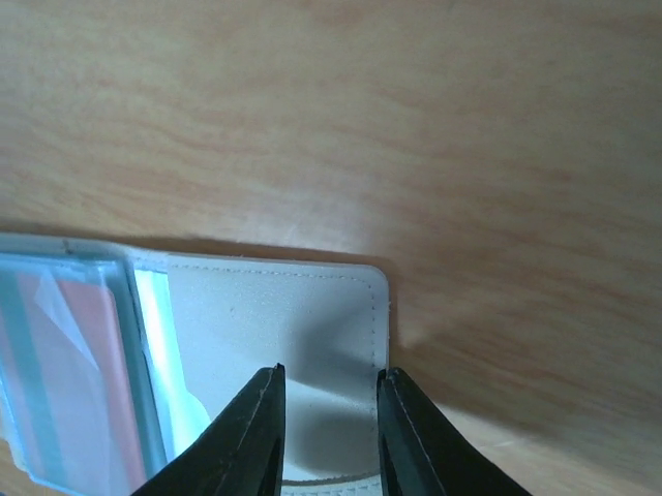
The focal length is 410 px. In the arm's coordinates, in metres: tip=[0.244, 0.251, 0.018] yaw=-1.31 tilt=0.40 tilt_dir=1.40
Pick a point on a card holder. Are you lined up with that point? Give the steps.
Card holder: at (219, 317)
Spot straight below the gripper: (337, 378)
Gap right in the picture ≈ -0.032 m
Gap up in the picture ≈ 0.013 m
Picture right, in the arm's axes = (cos(yaw), sin(yaw)) = (cos(-1.31), sin(-1.31)) = (0.258, -0.966)
Picture up, in the arm's axes = (-sin(yaw), cos(yaw)) = (0.966, 0.258)
Move = gap right × picture right + gap up × picture up = -0.032 × (0.258, -0.966) + 0.013 × (0.966, 0.258) = (0.004, 0.034) m
Goal = tip + move = (0.244, 0.251) + (0.004, 0.034) = (0.248, 0.285) m
Distance to move = √(0.004² + 0.034²) = 0.034 m
Lined up (within 0.02 m)? 0.034 ≥ 0.02, so no
